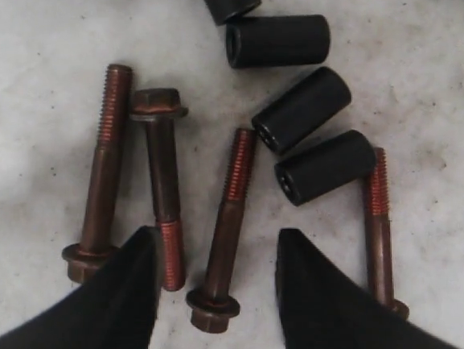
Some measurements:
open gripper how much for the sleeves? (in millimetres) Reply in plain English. Approximately 16 mm.
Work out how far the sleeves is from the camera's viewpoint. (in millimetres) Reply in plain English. It's about 131 mm away.
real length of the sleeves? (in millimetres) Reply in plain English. Roughly 33 mm.
